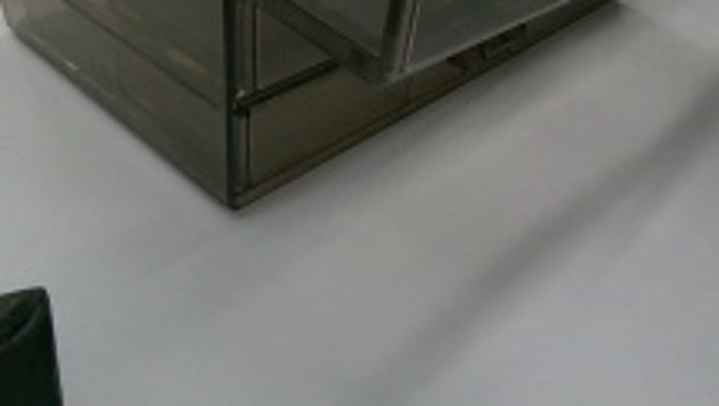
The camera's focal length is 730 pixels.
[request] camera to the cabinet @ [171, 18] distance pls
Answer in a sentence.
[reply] The cabinet @ [171, 18] appears at a camera distance of 19.7 centimetres.
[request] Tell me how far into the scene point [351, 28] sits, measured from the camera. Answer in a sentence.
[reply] The depth at point [351, 28] is 16.5 centimetres.
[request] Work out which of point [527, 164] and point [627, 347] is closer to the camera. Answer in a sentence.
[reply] In this photo, of point [527, 164] and point [627, 347], the one closer to the camera is point [627, 347].
